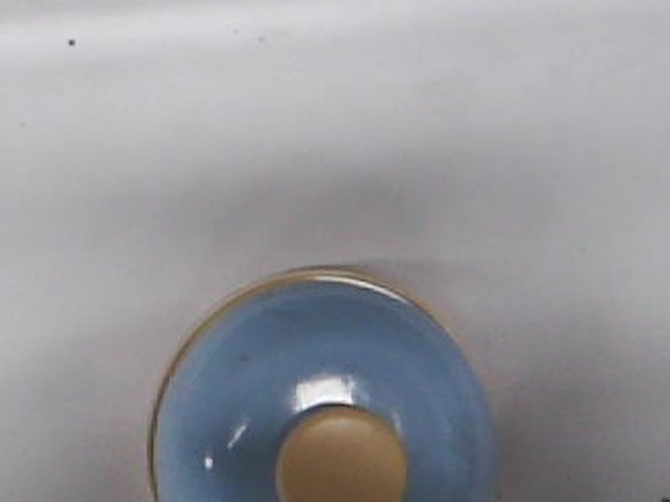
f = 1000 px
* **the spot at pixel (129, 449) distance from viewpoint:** 0.19m
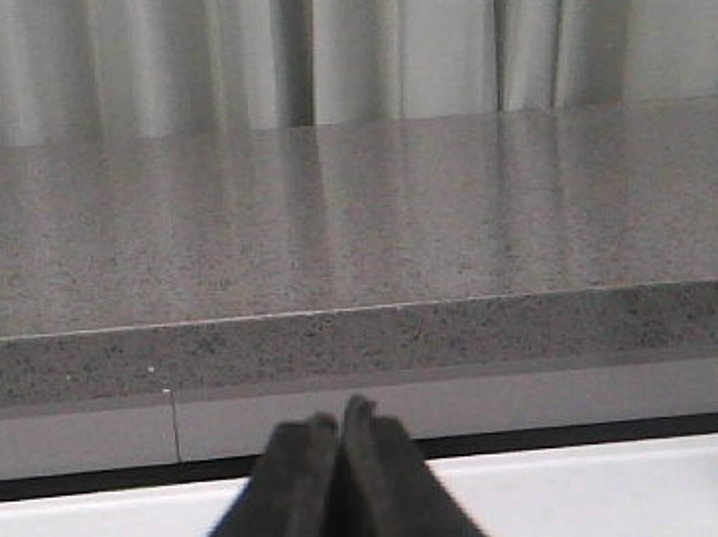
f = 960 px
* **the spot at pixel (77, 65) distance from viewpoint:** 1.14m
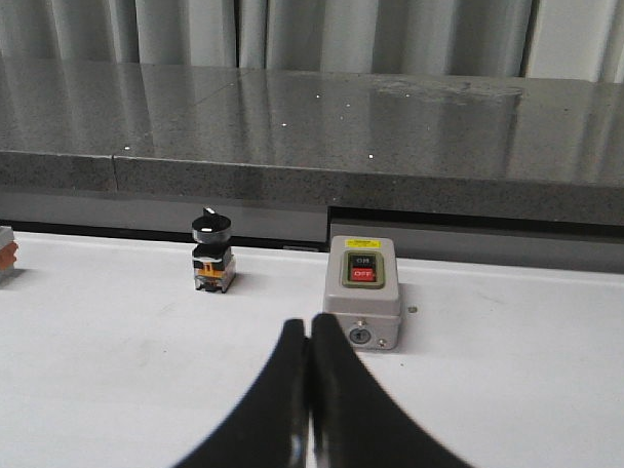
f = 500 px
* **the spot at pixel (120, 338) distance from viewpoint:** 0.41m
